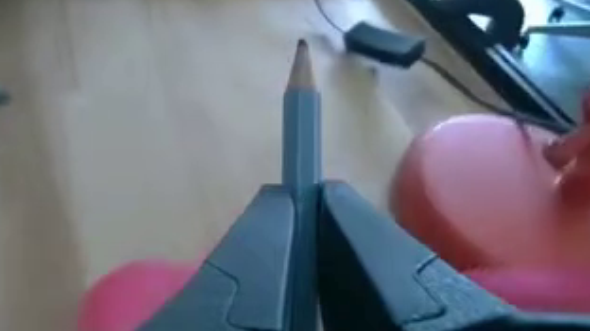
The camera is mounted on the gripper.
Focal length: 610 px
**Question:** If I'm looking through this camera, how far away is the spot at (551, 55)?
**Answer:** 2467 millimeters

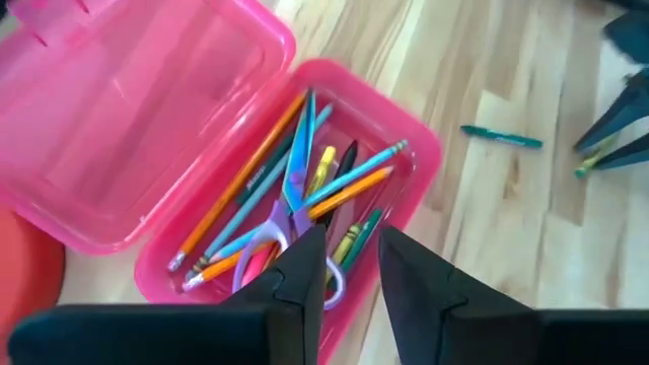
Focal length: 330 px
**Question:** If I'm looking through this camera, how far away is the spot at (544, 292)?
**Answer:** 287 millimeters

